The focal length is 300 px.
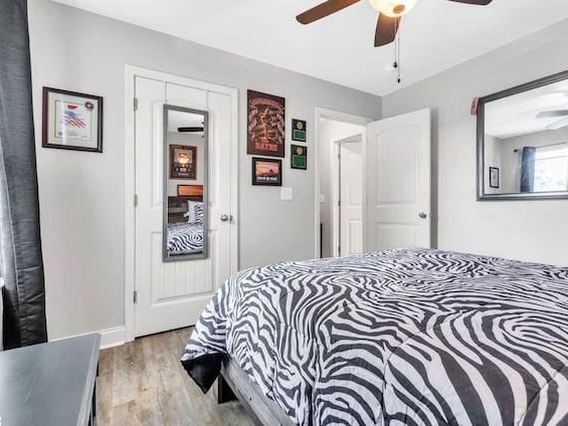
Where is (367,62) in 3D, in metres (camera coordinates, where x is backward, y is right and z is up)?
(-2.88, 0.81, 1.45)

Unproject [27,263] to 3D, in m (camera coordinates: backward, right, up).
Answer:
(-1.53, -1.27, -0.25)

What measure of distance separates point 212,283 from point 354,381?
7.01 feet

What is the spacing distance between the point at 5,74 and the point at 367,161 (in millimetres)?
3211

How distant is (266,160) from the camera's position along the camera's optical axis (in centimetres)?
292

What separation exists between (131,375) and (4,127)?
1.47 m

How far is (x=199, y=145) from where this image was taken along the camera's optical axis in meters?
2.60

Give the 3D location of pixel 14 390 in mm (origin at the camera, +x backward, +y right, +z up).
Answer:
(-633, -551, -363)

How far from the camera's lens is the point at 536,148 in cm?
231

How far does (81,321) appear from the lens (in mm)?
2195

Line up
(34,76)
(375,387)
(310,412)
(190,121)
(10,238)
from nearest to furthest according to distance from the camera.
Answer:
1. (375,387)
2. (310,412)
3. (10,238)
4. (34,76)
5. (190,121)

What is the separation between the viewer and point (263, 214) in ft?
9.61

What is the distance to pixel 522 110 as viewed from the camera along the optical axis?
2394 mm

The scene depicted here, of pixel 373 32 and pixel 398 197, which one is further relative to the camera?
pixel 398 197

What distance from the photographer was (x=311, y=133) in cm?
319

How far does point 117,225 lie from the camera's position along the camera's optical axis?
2294 mm

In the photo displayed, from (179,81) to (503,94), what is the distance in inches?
108

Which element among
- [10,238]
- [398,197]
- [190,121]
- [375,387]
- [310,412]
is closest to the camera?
[375,387]

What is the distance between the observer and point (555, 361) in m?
0.56

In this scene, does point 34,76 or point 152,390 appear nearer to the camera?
point 152,390

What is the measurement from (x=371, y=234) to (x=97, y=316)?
282cm

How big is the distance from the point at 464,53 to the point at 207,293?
3185 mm
